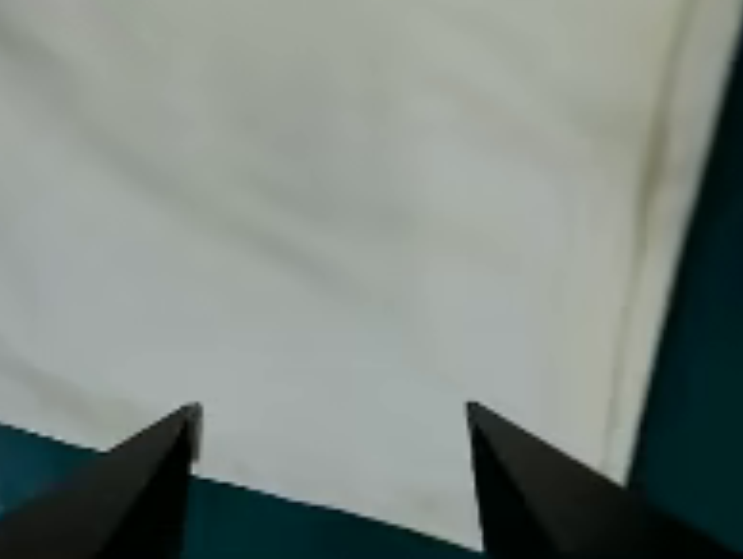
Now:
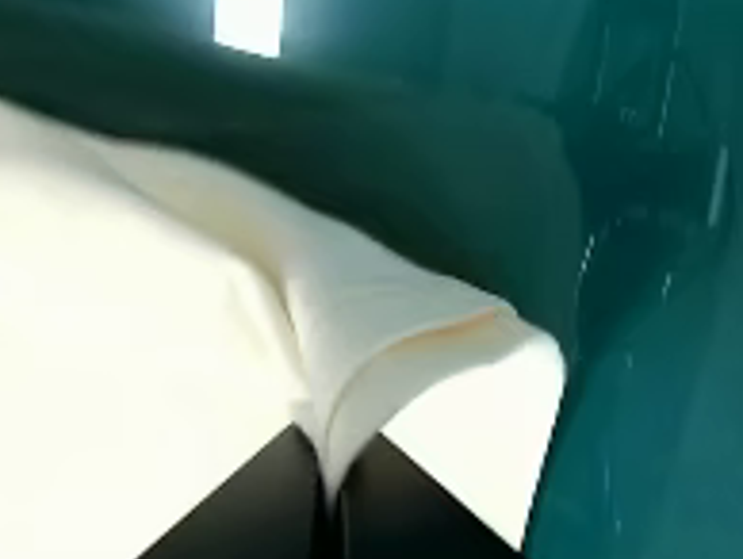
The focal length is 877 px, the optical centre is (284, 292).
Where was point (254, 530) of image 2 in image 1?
on the gripper
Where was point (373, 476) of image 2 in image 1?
on the gripper
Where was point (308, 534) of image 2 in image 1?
on the gripper
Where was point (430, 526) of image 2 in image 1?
on the gripper
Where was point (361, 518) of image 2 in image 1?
on the gripper
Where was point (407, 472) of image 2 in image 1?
on the gripper
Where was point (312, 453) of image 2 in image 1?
on the gripper
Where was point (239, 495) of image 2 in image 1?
on the gripper
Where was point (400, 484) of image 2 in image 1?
on the gripper
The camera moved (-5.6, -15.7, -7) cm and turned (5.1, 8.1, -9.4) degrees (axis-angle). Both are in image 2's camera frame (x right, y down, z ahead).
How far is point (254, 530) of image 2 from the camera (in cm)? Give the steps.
Match in image 1: it moves with the camera, so can't triangulate
Estimated depth ≈ 11.3 cm
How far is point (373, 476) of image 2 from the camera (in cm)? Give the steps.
Match in image 1: it moves with the camera, so can't triangulate
Estimated depth ≈ 13.0 cm
